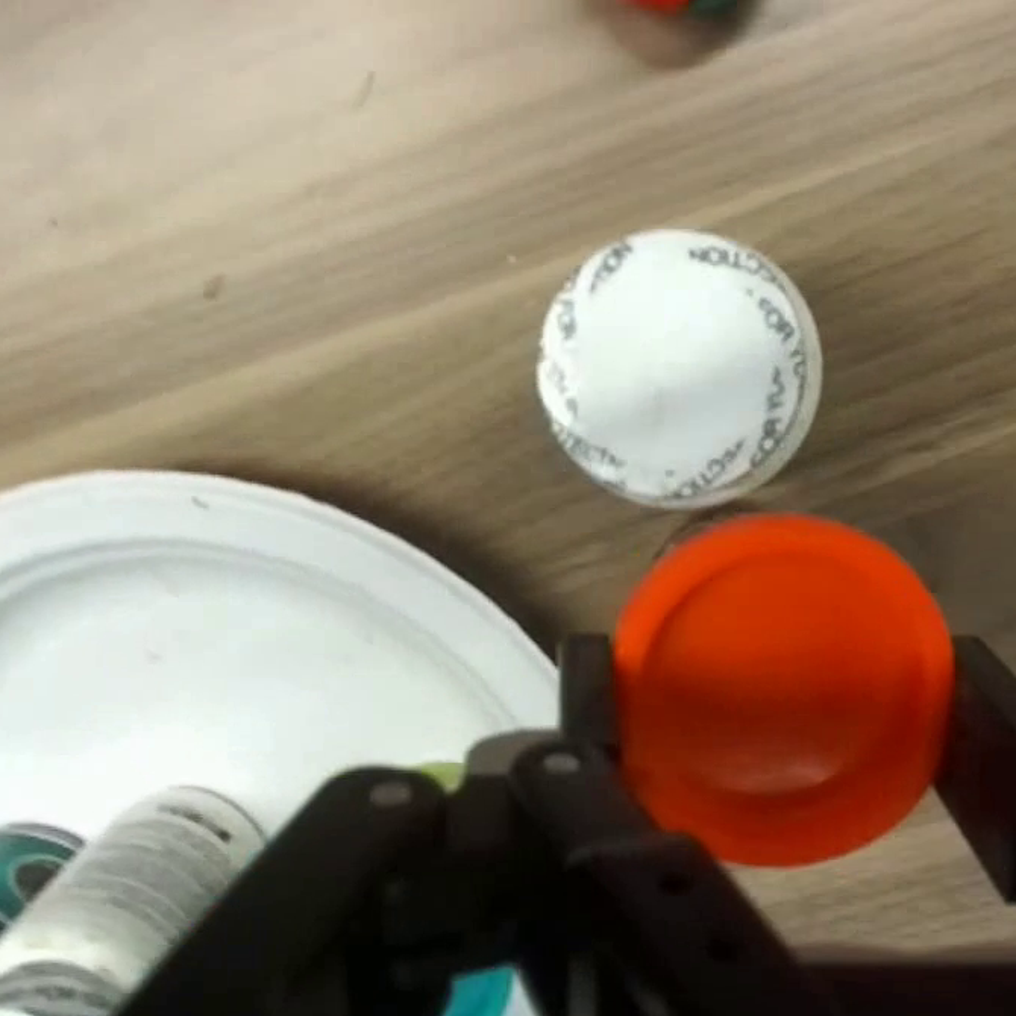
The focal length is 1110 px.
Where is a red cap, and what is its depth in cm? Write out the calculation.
Position in the image: (780, 633)
Endpoints: (783, 516), (783, 865)
Span in the image = 865 - 516 = 349 px
Actual span: about 5.1 cm
Distance from the camera = focal length * actual span / span in the image = 1110 * 5.1 / 349 = 16.2 cm
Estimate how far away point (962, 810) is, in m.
0.154
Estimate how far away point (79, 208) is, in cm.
25.1
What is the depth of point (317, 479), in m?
0.264
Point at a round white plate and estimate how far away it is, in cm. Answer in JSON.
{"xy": [138, 633], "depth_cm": 27.8}
